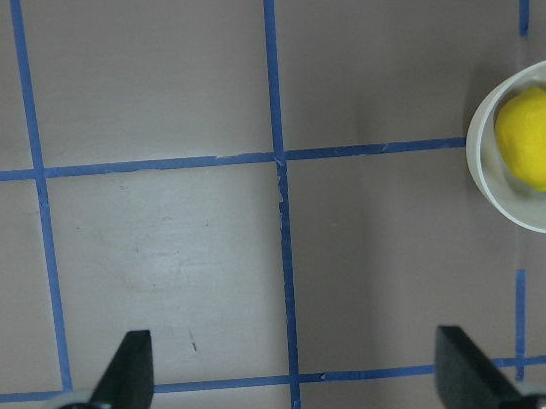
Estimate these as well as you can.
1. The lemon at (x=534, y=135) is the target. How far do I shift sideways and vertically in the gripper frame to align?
Shift 23 centimetres to the right and 6 centimetres up.
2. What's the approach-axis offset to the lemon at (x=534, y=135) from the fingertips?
That'd be 25 centimetres.
